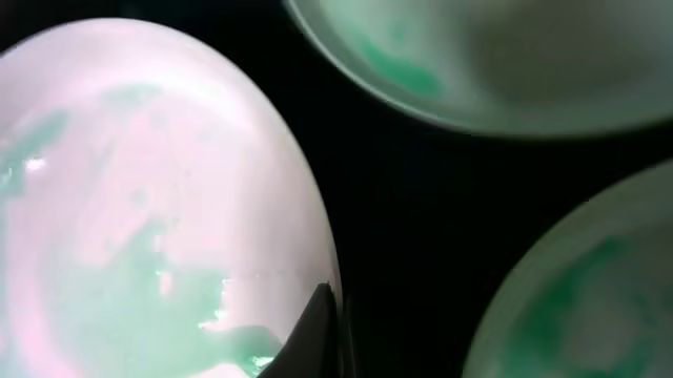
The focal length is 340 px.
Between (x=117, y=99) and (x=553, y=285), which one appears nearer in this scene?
(x=553, y=285)

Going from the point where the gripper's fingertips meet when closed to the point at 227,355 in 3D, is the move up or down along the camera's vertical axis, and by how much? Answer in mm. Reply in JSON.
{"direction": "down", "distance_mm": 22}

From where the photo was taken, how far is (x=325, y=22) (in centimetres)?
13.1

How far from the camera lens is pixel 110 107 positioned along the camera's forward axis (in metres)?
0.130

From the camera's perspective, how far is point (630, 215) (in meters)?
0.101

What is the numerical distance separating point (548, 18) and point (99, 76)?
16.3 centimetres

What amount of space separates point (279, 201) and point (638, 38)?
5.05 inches

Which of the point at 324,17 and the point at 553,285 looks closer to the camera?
the point at 553,285

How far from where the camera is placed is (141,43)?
12.1 cm

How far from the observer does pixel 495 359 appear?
0.342ft

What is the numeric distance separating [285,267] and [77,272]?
0.087 meters

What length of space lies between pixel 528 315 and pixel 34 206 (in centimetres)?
18.8

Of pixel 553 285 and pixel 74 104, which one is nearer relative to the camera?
pixel 553 285

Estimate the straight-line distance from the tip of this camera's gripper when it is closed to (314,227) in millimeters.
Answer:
27

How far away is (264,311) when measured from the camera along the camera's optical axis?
0.374ft

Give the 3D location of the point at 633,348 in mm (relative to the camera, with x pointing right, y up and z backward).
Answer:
(87, -46, -98)

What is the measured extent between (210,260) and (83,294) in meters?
0.057

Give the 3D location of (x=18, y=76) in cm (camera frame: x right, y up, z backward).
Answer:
(-12.4, 4.4, -13.3)

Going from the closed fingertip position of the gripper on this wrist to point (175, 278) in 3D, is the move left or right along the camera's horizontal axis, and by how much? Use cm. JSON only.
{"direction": "left", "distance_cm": 5.7}

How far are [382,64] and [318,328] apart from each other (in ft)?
0.313

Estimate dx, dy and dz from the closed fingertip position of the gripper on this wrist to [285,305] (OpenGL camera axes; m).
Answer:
(-0.016, -0.004, -0.017)

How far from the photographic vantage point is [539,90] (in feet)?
0.371

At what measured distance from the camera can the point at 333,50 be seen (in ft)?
0.425

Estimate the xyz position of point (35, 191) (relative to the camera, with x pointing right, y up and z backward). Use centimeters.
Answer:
(-12.2, -0.2, -13.8)

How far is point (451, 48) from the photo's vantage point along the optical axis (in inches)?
4.73
